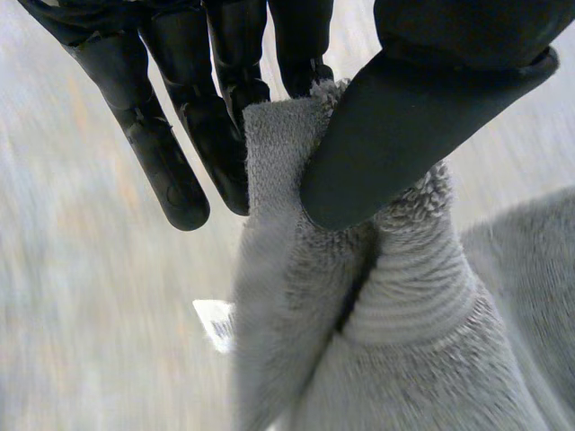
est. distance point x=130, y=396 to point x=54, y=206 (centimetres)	32.1
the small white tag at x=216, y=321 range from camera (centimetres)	56.6
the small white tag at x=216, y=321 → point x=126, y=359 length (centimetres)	14.8
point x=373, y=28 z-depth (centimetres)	67.1
